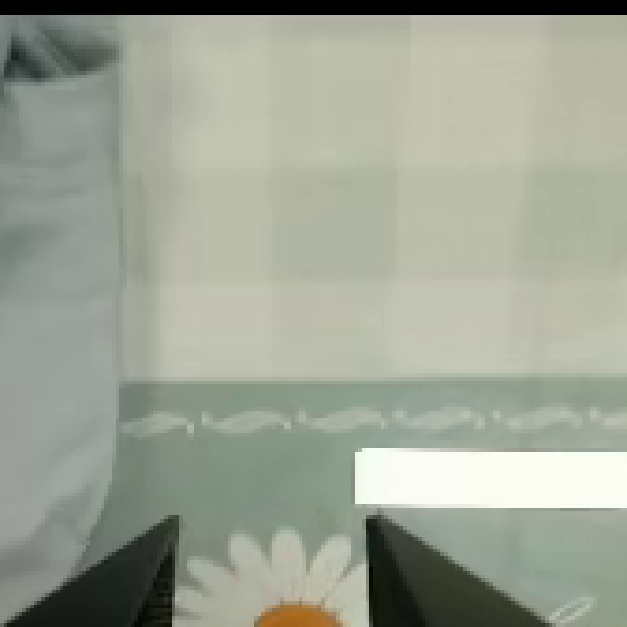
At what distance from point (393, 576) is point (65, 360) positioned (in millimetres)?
170

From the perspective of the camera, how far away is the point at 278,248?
285mm

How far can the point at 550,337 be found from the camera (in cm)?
30.6

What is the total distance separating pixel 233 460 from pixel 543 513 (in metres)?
0.125

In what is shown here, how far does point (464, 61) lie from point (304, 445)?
14.5cm

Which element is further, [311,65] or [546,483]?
[546,483]

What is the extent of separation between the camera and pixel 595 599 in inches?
14.20

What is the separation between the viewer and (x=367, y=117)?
269mm

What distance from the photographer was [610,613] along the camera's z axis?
36.4 cm

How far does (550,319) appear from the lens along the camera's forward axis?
0.303 meters

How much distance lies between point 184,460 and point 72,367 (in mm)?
56

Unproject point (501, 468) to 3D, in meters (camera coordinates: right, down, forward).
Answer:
(0.072, 0.060, 0.330)

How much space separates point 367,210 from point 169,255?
66 mm

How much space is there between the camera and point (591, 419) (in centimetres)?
32.2

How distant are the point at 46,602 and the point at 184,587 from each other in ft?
0.726

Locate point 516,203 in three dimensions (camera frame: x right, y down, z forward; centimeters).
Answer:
(6.6, -3.5, 28.5)

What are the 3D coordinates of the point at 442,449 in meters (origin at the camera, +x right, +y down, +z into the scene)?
(0.049, 0.052, 0.325)

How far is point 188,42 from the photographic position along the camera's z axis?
0.255 meters

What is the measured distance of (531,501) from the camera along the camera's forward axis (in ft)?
1.108

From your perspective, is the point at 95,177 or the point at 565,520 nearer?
the point at 95,177
